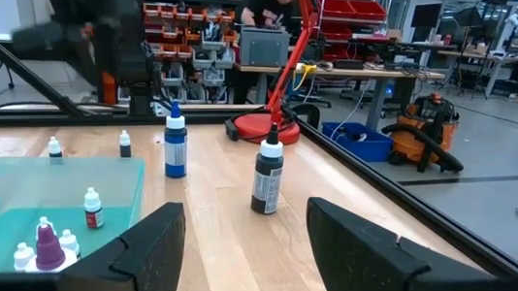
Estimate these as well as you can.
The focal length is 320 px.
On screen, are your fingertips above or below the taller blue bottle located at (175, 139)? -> Below
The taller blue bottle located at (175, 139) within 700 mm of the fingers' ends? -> Yes
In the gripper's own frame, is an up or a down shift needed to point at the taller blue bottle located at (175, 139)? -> Down
